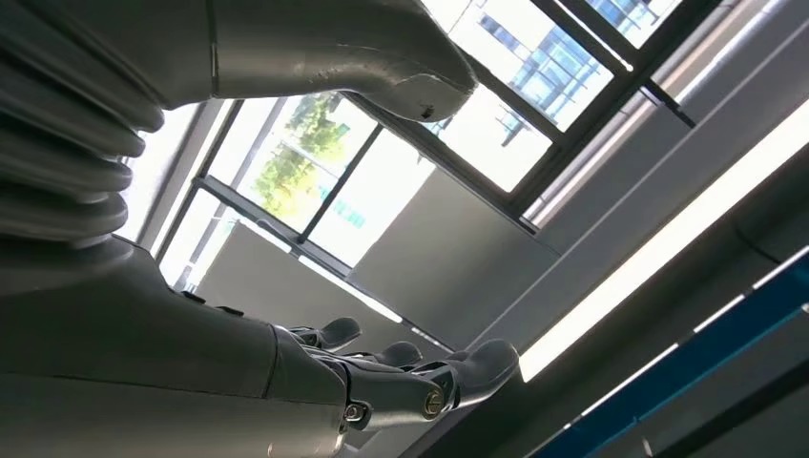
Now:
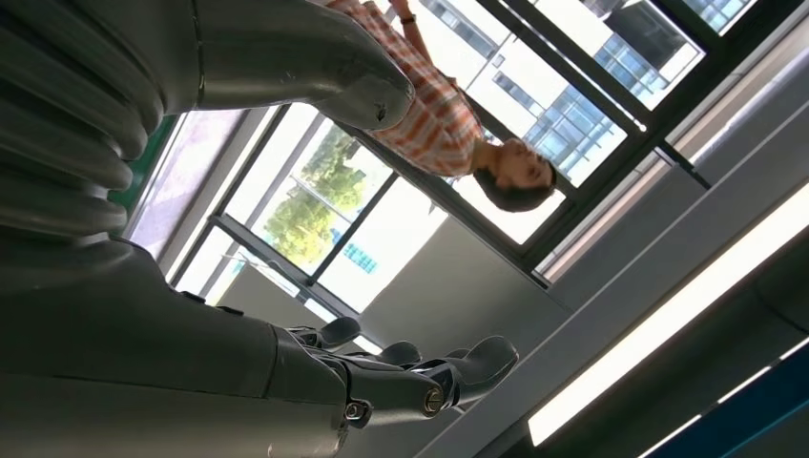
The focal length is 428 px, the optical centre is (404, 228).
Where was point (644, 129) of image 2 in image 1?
[630, 68]
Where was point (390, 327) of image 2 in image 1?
[382, 281]
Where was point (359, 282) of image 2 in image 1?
[350, 237]
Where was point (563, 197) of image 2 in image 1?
[549, 141]
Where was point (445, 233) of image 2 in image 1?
[433, 184]
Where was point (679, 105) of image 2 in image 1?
[667, 41]
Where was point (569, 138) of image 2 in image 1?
[555, 81]
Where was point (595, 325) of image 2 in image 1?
[582, 267]
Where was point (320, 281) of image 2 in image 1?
[310, 238]
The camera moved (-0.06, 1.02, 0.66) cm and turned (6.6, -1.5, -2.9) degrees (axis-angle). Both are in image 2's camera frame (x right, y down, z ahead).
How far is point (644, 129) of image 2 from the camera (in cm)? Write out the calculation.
Match in image 1: (630, 68)
Lens distortion: small
Corrected for the turn = (630, 68) rotated by (-6.6, 1.5, 2.9) degrees = (643, 132)
Disparity in y = 132 - 129 = 3 px, too small to triangulate
Depth ≈ 218.1 cm
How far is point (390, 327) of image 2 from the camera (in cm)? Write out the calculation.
Match in image 1: (382, 281)
Lens distortion: small
Corrected for the turn = (382, 281) rotated by (-6.6, 1.5, 2.9) degrees = (389, 331)
Disparity in y = 331 - 327 = 4 px, too small to triangulate
Depth ≈ 267.2 cm
